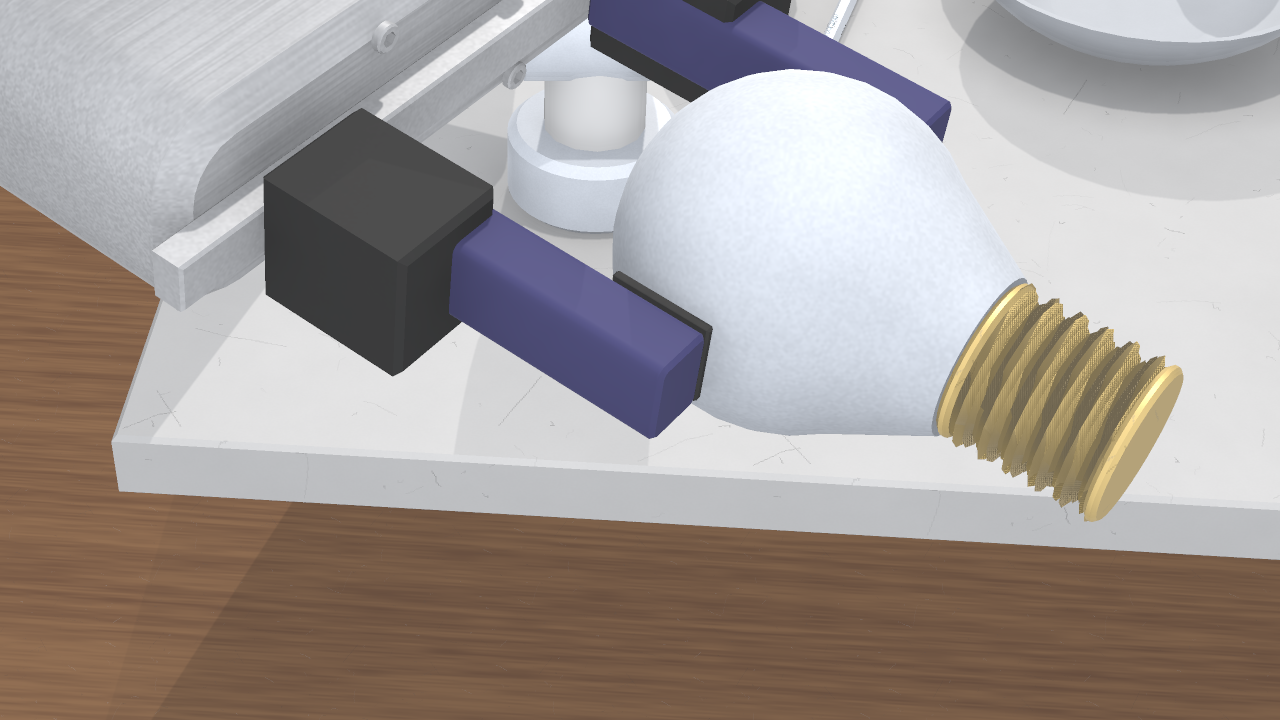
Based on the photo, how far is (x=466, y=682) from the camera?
1.83 metres

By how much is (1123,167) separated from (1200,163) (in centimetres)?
3.7

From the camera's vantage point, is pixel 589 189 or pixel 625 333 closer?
pixel 625 333

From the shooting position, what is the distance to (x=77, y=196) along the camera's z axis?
12.83 inches

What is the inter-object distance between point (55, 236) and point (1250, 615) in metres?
1.22

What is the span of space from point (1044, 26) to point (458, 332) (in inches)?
13.11

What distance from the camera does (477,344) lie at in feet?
2.98

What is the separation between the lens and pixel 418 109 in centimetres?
34.3

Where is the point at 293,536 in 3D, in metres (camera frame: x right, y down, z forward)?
(-0.303, 0.154, 1.957)

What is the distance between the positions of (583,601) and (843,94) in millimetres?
1612

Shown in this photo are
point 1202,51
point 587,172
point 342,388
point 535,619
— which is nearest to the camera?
point 342,388

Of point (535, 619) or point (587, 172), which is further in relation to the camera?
point (535, 619)

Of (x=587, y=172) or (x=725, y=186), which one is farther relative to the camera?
(x=587, y=172)

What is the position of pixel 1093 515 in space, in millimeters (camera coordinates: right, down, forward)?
(63, 22, 310)

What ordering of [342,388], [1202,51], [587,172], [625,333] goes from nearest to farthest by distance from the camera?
[625,333] → [342,388] → [587,172] → [1202,51]

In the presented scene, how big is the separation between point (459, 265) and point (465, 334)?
23.49 inches

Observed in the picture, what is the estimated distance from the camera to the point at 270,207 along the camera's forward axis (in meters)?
0.32

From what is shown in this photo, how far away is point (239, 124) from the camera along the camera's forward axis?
1.038ft

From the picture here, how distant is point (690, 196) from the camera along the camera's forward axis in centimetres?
31.2

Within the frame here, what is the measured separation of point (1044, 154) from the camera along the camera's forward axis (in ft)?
3.37

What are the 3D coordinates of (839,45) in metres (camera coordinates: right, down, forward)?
(0.032, -0.050, 0.356)

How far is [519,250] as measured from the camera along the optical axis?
12.45 inches

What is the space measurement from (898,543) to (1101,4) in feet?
3.02
